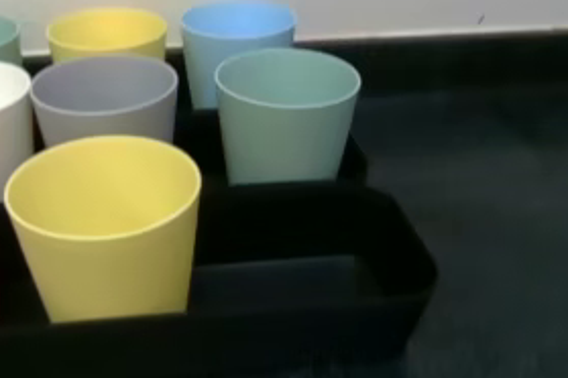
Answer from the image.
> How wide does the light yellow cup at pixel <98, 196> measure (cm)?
6.7 cm
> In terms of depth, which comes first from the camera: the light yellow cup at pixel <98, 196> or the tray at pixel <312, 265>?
the light yellow cup
